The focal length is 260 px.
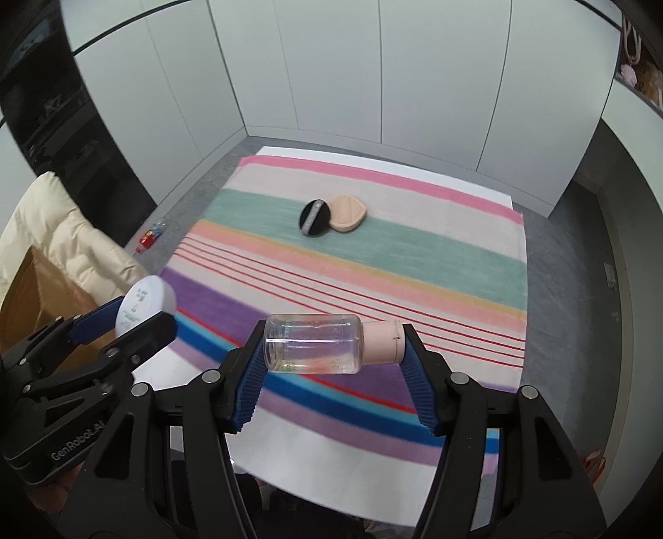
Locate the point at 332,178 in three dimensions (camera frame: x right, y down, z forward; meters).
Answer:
(0.000, -0.148, 0.442)

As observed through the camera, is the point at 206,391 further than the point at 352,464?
No

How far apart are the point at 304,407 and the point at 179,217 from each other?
120.8 centimetres

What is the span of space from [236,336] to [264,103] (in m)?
1.350

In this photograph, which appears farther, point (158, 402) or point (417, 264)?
point (417, 264)

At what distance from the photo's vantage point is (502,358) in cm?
25.0

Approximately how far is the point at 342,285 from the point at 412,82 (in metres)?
0.916

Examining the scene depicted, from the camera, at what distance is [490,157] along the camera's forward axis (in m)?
0.874

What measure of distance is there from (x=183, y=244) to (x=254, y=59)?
3.780 ft

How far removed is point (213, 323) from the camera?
12.41 inches

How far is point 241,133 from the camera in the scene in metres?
1.415

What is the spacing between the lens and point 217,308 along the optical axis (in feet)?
1.070

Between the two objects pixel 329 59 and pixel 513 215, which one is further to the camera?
pixel 329 59

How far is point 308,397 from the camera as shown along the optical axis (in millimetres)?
257

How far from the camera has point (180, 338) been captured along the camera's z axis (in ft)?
1.001

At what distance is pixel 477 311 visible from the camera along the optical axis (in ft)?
0.945

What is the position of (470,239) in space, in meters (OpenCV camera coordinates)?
(0.209, -0.033, 0.347)
